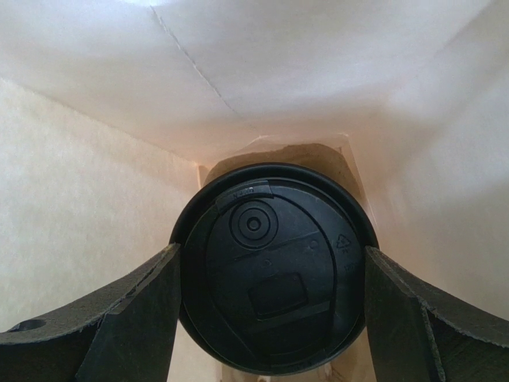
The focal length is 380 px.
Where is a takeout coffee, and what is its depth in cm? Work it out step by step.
Location: (271, 234)
Edges: (265, 163), (288, 373)
Size in the image = √((288 - 265)² + (373 - 163)²) = 211 px
True size ≈ 8.0 cm
Distance = focal length × true size / size in the image = 380 × 8.0 / 211 = 14.4 cm
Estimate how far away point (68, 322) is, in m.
0.076
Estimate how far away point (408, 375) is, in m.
0.098
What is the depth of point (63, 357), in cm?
6.3
